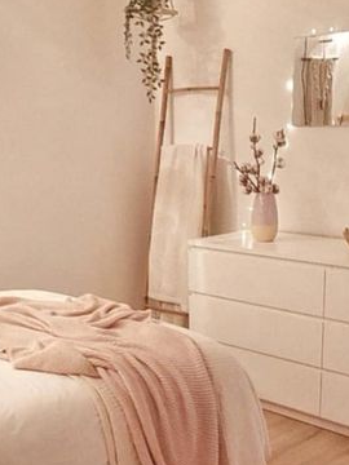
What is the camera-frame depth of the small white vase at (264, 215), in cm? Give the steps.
Edge pixels: (264, 192), (264, 243)
Physical size across the line of sight ≈ 23.8 cm
Apparent size = 243 − 192 = 51 px
Focal length ≈ 720 px
Distance from the camera = focal length × physical size ÷ apparent size = 720 × 23.8 ÷ 51 = 336.0 cm
